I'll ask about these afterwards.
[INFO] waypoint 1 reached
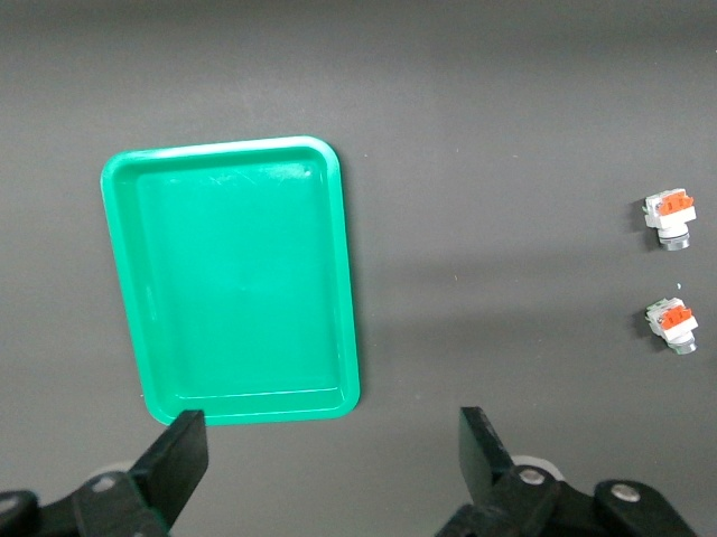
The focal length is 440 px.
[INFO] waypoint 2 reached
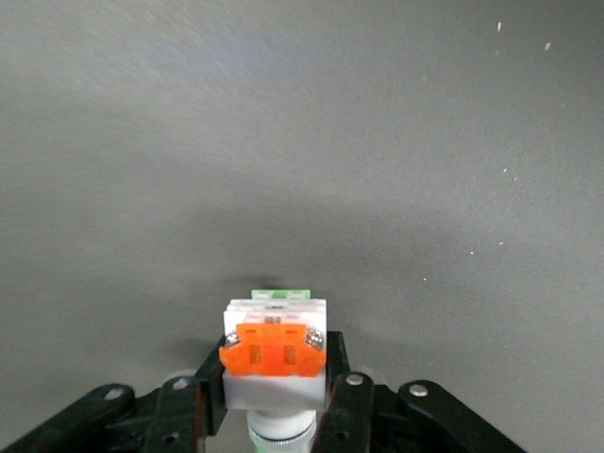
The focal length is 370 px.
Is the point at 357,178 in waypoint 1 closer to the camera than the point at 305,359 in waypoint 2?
No
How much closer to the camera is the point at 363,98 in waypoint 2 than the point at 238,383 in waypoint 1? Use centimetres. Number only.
40.3
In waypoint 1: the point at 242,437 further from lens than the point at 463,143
Yes
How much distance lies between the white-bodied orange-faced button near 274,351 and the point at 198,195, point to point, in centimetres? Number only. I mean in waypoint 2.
7.2
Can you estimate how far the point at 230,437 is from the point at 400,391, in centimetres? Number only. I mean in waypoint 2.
11.2
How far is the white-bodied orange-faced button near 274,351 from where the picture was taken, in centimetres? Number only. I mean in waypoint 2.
12.6
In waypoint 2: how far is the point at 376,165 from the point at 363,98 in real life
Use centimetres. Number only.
2.8
